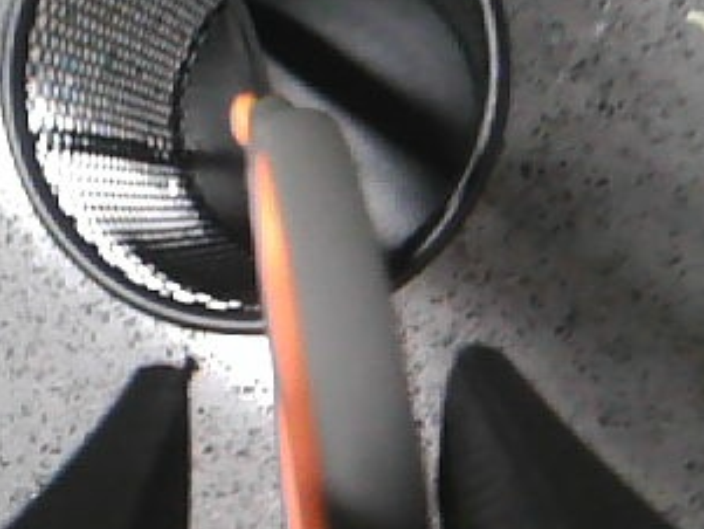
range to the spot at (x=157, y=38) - 10.0 in.
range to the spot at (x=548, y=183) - 11.1 in.
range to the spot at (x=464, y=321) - 11.2 in.
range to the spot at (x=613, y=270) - 11.1 in.
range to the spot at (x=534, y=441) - 3.8 in.
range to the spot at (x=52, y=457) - 11.8 in.
